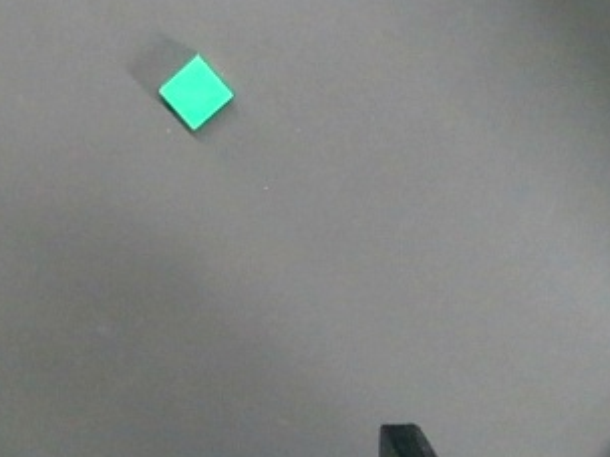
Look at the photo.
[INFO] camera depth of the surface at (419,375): 0.617 m
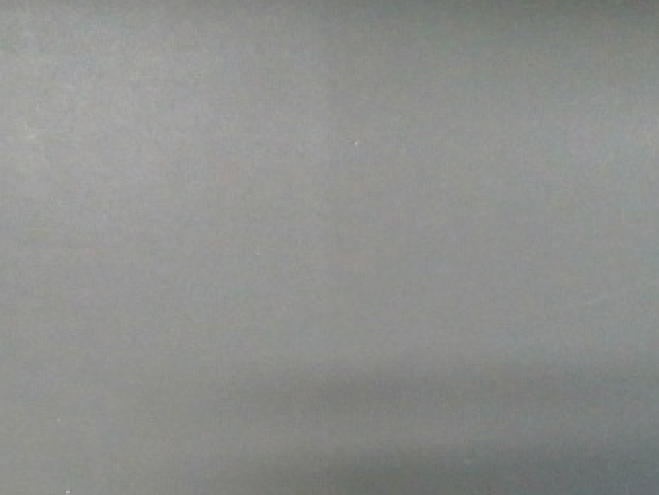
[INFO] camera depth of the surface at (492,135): 0.574 m
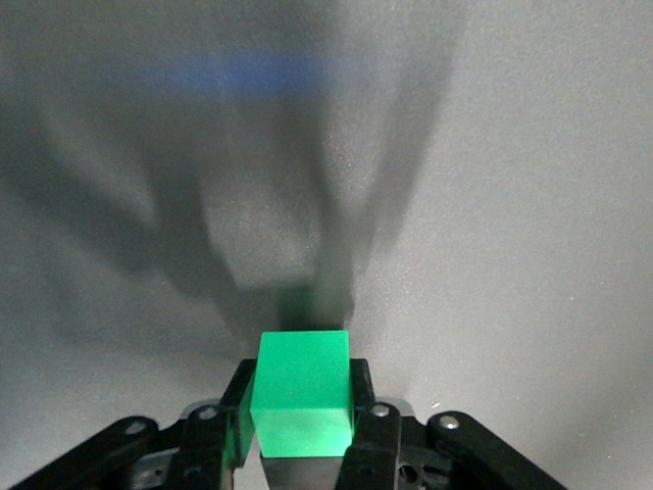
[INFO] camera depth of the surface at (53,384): 0.177 m
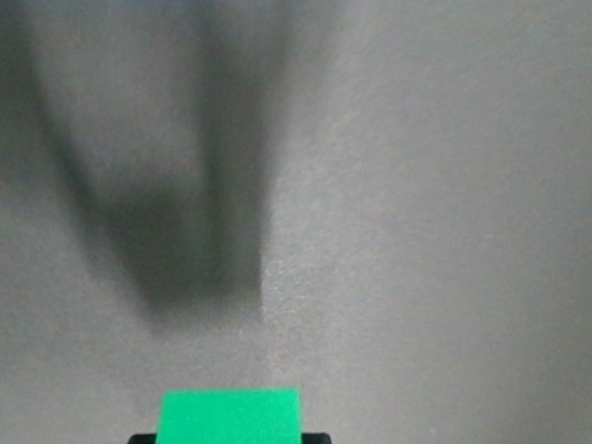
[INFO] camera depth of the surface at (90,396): 0.204 m
